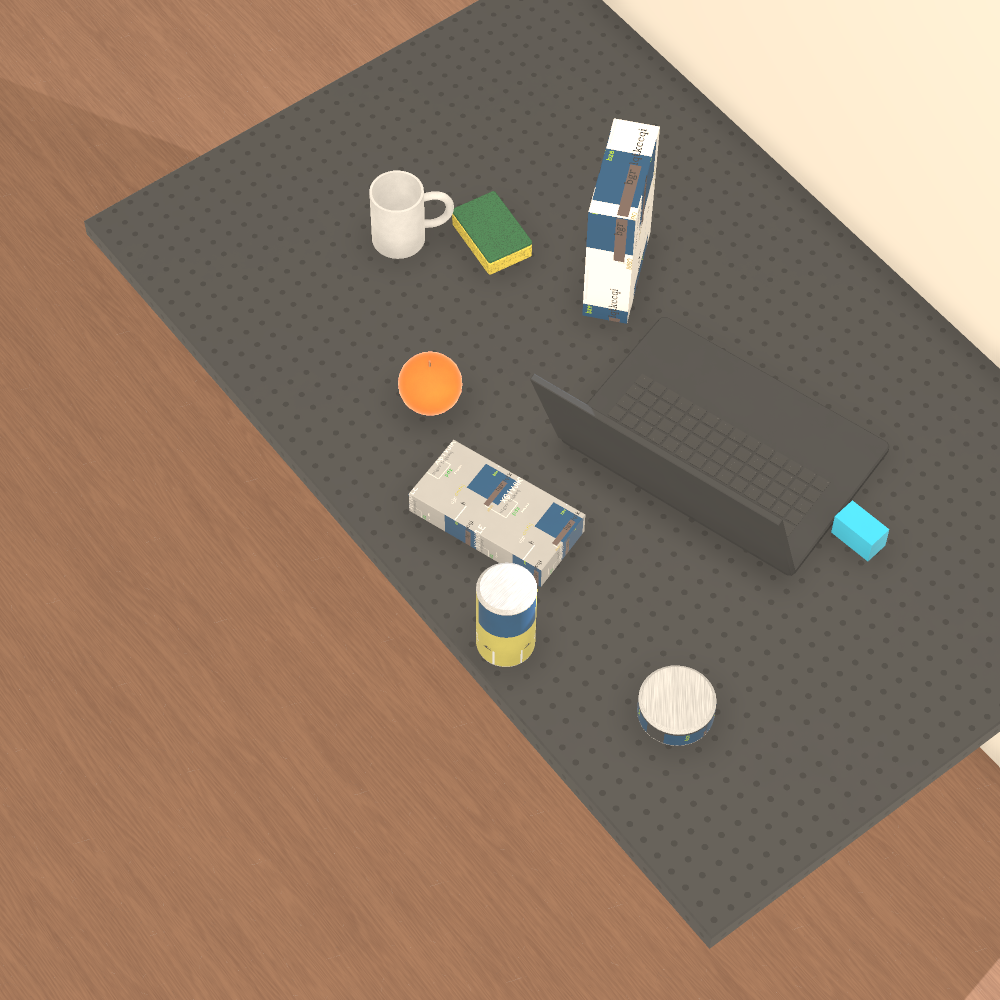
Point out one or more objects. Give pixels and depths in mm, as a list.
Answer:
- block [860,530]: 2865 mm
- can [676,705]: 2741 mm

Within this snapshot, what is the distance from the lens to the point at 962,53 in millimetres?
2756

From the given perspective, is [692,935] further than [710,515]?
Yes

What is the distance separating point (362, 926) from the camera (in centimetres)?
345.0

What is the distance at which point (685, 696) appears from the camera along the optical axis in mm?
2747

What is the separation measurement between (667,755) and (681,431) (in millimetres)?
420

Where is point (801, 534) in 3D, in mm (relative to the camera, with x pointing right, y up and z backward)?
(345, -39, -2888)

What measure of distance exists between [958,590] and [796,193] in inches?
23.57

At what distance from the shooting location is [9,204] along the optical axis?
13.556 ft

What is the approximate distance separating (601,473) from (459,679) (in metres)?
0.790

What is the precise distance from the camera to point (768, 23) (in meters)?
3.047

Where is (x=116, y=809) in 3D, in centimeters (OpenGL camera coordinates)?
(-53.8, -43.4, -354.2)

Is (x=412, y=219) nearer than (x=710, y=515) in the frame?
No

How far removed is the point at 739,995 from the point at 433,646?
2.236 feet

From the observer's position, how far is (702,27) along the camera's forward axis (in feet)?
10.431

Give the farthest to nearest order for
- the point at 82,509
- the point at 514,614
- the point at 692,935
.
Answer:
the point at 82,509
the point at 692,935
the point at 514,614

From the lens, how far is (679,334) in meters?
3.041

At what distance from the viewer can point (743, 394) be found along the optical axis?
9.822ft
